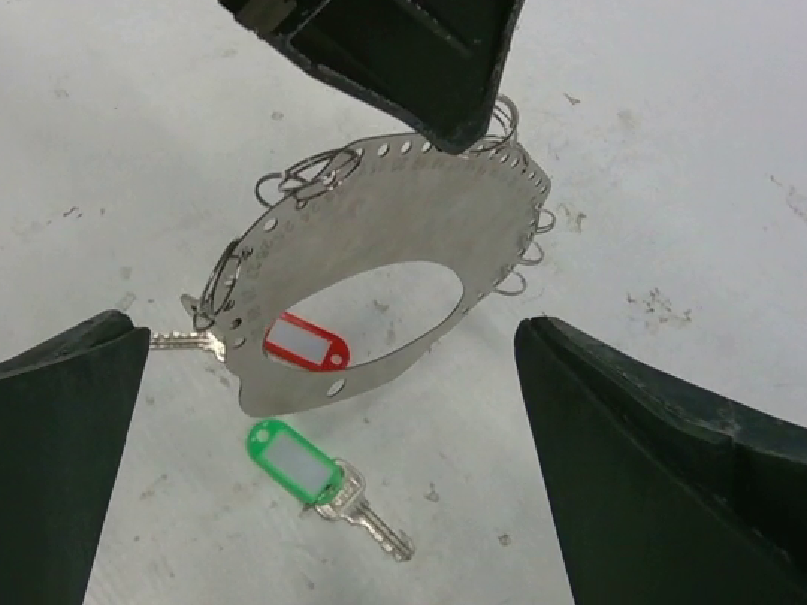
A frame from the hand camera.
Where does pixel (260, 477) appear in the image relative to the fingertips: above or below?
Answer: below
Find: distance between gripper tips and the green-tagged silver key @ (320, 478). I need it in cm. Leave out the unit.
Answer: 16.7
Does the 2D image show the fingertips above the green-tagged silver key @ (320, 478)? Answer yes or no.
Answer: yes
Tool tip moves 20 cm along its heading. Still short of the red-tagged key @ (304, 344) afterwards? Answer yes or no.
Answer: no
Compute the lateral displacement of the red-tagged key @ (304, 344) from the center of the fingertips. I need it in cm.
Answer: left: 1.5
